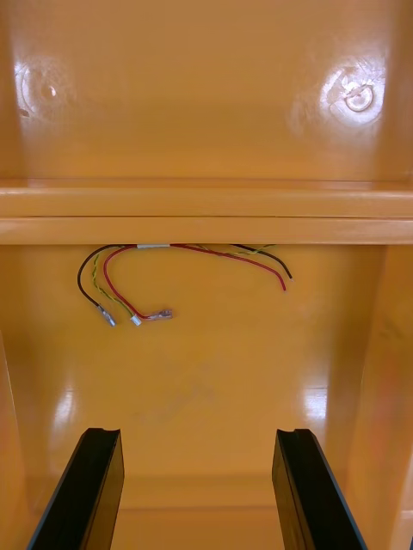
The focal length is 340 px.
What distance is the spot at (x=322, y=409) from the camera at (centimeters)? 30.4 centimeters
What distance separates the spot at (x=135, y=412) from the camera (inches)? 11.6 inches
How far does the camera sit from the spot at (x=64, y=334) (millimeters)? 270 millimeters
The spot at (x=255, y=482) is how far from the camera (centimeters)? 32.2 centimeters
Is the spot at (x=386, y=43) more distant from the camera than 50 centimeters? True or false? False
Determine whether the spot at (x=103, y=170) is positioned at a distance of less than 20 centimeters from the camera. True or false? False
